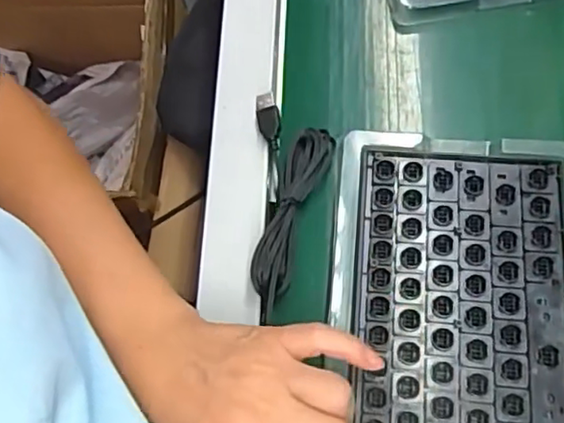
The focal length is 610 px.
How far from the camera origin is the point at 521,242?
376 millimetres

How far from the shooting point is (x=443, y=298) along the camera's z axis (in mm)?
367

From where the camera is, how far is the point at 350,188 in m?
0.397

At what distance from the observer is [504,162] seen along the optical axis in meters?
0.395

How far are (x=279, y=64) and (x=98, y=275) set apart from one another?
0.722ft

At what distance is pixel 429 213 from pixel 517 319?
8.0cm

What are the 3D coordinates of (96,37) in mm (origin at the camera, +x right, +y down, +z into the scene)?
(-326, -305, 1071)

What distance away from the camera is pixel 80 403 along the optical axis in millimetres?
277

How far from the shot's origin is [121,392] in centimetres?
30.6

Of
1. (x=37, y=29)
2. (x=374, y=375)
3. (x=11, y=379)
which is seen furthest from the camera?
(x=37, y=29)

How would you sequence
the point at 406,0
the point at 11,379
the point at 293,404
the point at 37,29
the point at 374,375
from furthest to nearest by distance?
1. the point at 37,29
2. the point at 406,0
3. the point at 374,375
4. the point at 293,404
5. the point at 11,379

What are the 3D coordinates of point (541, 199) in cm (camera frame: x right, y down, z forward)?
(16.1, -0.7, 38.5)

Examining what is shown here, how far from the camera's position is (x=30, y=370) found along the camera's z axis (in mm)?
250

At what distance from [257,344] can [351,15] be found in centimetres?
26.6

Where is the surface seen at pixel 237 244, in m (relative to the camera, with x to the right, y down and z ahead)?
(-0.031, 0.023, 0.428)

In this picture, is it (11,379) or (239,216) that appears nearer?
(11,379)

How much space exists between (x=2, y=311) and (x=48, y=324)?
2.2 centimetres

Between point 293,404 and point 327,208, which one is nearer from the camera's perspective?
point 293,404

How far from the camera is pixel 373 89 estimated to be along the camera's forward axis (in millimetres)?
439

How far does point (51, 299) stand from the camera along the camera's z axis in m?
0.275

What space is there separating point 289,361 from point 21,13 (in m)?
0.939

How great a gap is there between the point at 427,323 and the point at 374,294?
34 mm

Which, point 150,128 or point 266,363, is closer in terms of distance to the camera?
point 266,363
